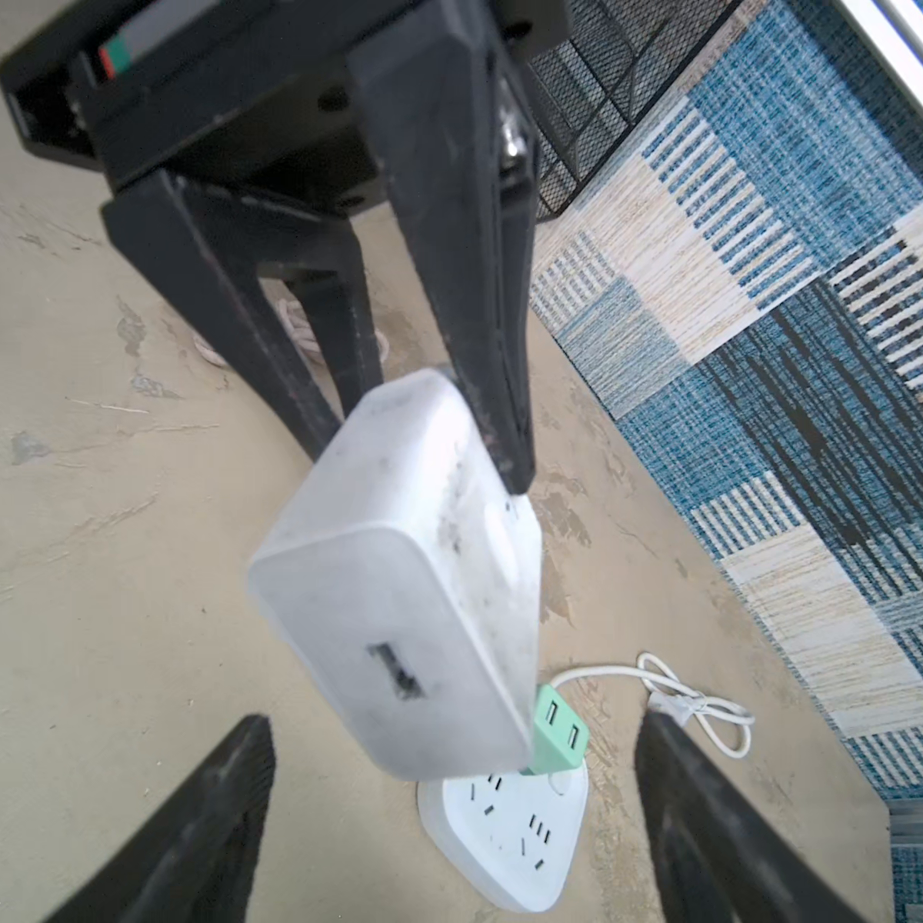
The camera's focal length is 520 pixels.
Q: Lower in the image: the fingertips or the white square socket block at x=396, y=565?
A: the fingertips
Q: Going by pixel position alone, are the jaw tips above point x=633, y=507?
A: no
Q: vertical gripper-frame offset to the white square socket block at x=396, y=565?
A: 42mm up
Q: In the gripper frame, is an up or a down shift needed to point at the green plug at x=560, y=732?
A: down
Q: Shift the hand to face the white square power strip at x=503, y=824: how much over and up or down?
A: 28mm right; 212mm down
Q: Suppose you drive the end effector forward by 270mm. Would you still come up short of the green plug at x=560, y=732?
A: no
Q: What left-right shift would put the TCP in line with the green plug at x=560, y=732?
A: 58mm right
